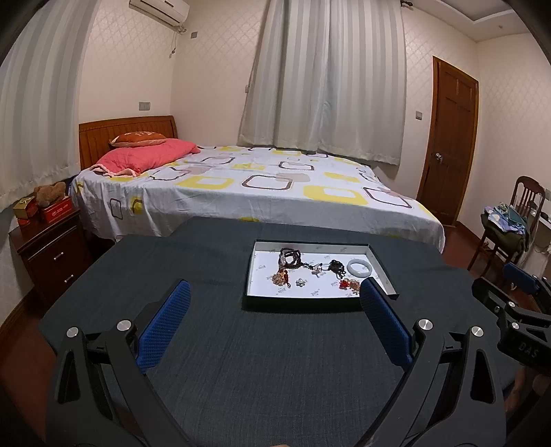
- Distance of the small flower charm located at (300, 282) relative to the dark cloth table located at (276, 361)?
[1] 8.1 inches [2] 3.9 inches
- [1] 8.1 inches
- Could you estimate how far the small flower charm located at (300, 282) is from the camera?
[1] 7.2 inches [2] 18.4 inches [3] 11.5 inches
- [2] 18.4 inches
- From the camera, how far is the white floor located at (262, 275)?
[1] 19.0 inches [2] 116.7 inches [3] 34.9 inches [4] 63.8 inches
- [1] 19.0 inches
